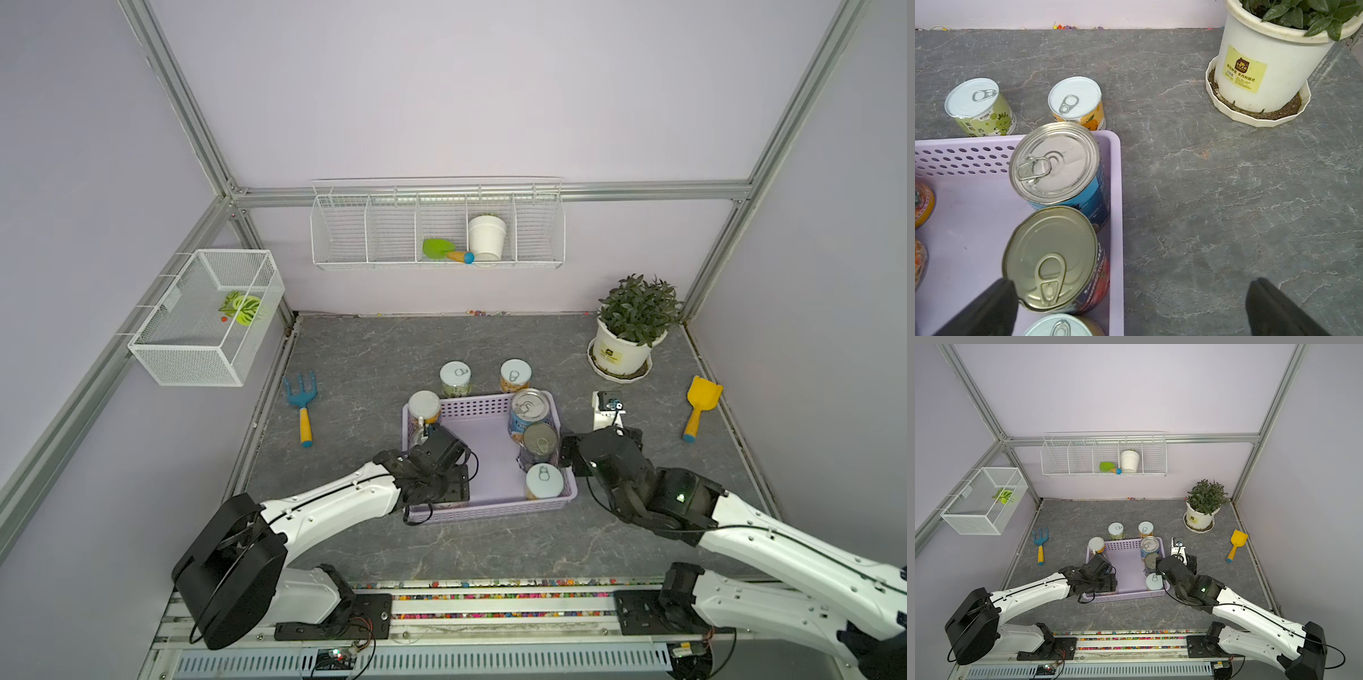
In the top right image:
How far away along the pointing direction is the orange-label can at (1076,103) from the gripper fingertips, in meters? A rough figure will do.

0.27 m

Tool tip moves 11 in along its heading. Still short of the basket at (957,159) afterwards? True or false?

false

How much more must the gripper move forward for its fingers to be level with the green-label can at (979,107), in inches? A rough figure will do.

11 in

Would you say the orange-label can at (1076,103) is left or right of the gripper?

left

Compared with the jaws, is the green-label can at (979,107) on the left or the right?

left

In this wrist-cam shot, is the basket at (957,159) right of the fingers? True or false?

false

